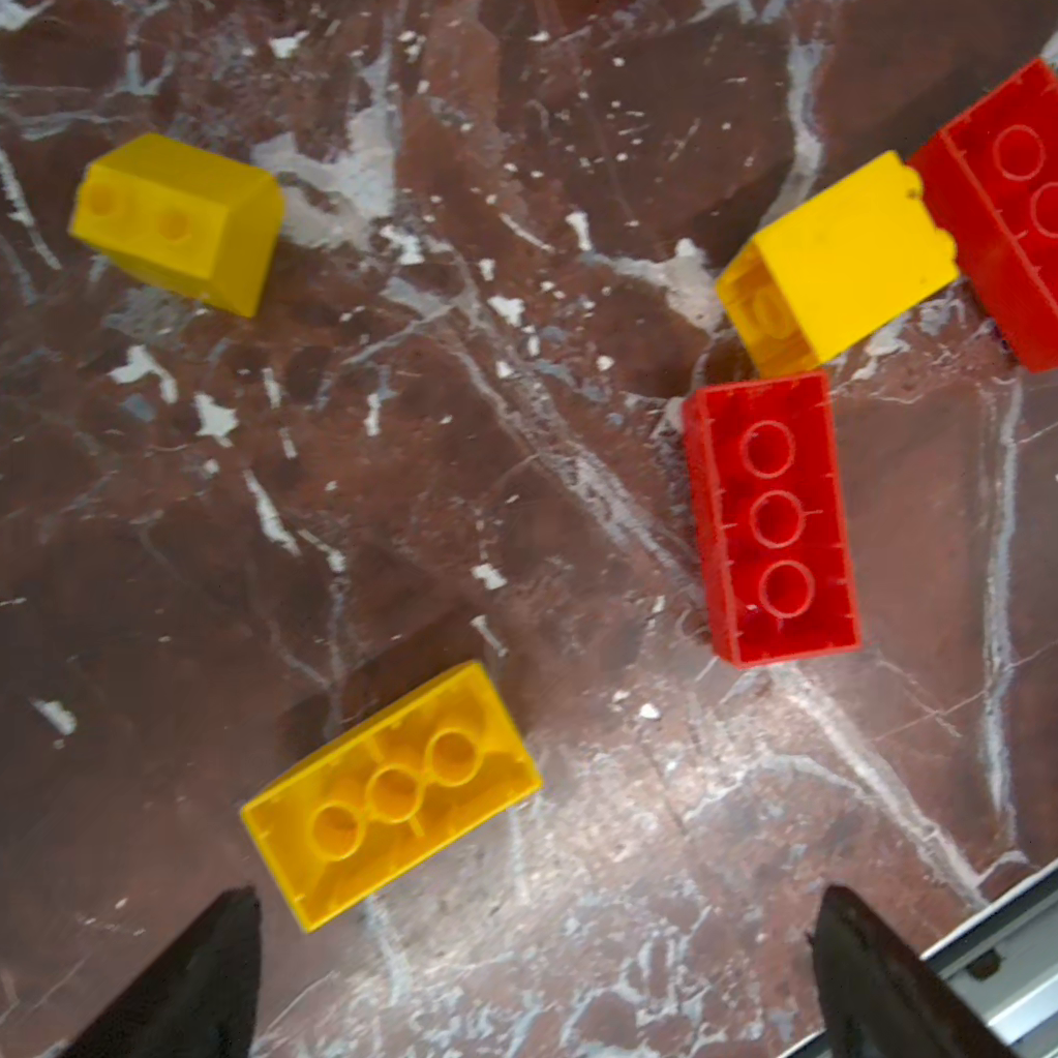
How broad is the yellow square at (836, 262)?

0.032 metres

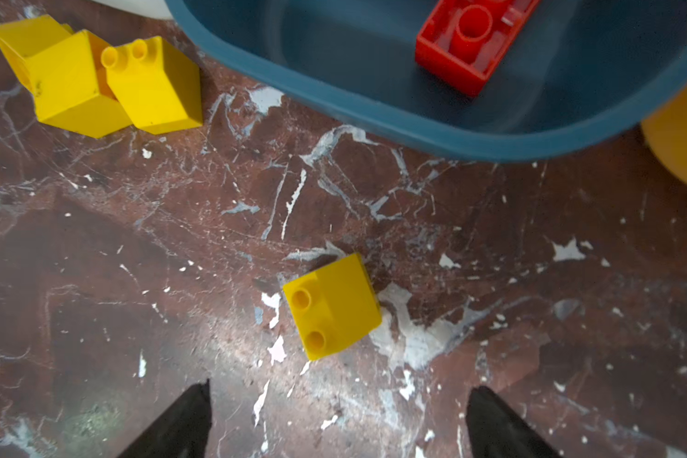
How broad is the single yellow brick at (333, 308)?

0.037 metres

